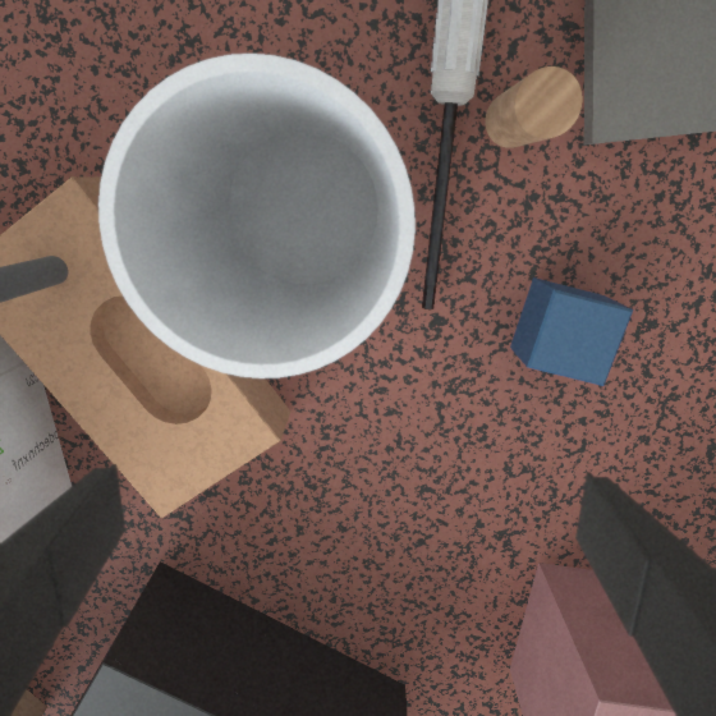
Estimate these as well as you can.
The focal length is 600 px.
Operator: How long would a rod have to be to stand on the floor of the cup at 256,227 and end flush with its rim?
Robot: Approximately 3.9 inches
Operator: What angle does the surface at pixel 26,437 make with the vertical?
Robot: Approximately 0 degrees
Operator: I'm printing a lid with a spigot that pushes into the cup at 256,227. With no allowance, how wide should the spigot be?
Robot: Approximately 2.6 inches
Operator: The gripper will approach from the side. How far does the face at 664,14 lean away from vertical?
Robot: Approximately 90 degrees
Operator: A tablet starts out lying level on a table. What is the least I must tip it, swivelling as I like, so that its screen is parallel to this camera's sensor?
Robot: Approximately 16 degrees
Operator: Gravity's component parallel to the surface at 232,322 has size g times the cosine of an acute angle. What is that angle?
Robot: Approximately 1 degree
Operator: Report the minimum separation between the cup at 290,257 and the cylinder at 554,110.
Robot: Approximately 1.6 inches
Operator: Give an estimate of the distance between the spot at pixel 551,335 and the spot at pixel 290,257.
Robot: Approximately 4.2 inches
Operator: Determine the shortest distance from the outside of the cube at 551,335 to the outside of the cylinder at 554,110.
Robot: Approximately 2.0 inches
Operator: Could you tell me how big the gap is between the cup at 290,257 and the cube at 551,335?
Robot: Approximately 2.5 inches
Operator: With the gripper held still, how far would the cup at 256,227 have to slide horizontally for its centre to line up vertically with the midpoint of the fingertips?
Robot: Approximately 2.3 inches
